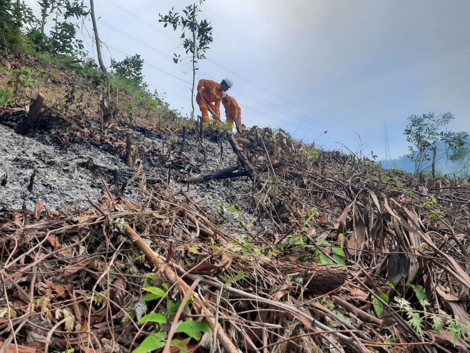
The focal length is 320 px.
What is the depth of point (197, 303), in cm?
167.6
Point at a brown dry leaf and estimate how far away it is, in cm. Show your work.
Location: (357, 233)
Edges: (355, 253), (359, 213)
Apparent size = √((359 - 355)² + (253 - 213)²) = 40 px
True size ≈ 27.6 cm
Depth = focal length × true size / apparent size = 320 × 27.6 / 40 = 220.8 cm
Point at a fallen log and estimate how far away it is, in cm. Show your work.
Location: (228, 173)
Edges: (181, 181), (283, 164)
Apparent size = √((283 - 181)² + (181 - 164)²) = 103 px
True size ≈ 134.1 cm
Depth = focal length × true size / apparent size = 320 × 134.1 / 103 = 416.6 cm
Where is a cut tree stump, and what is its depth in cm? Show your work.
Location: (310, 274)
Edges: (262, 266), (345, 280)
Apparent size = √((345 - 262)² + (280 - 266)²) = 84 px
True size ≈ 48.7 cm
Depth = focal length × true size / apparent size = 320 × 48.7 / 84 = 185.5 cm
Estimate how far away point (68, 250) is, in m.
1.993
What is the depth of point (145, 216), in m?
2.142
